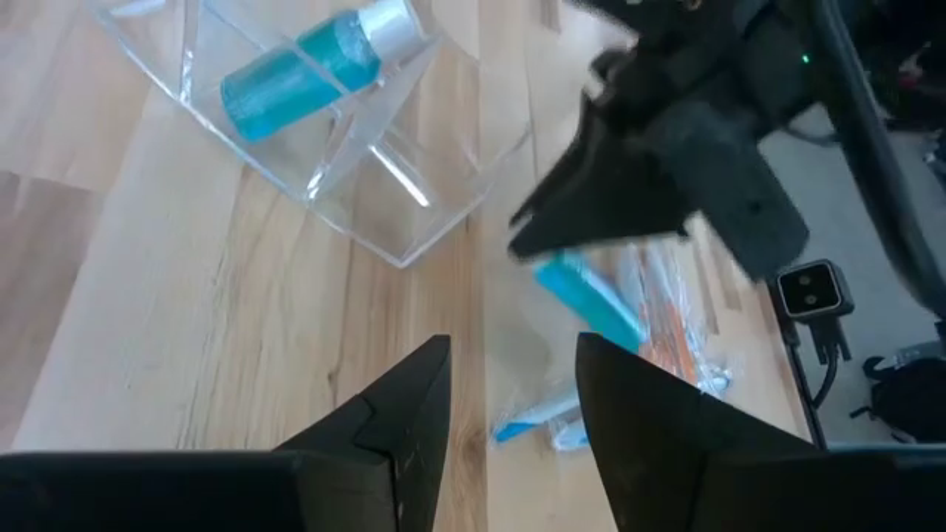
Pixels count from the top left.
The sideways correction needed to align the end effector with the white cap at (399, 34) is 4.1 cm left.
From where the picture was taken, the white cap at (399, 34) is about 19.3 cm away.
